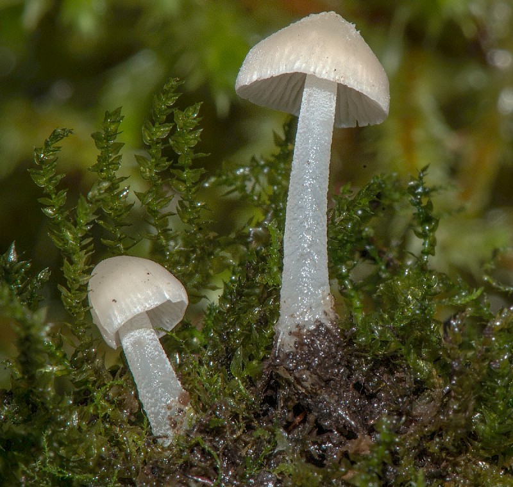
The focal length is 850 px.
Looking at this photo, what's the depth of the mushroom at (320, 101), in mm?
84 mm
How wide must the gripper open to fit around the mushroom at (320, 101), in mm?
14 mm
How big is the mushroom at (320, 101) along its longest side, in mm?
32 mm
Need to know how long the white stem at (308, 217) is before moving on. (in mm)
26 mm
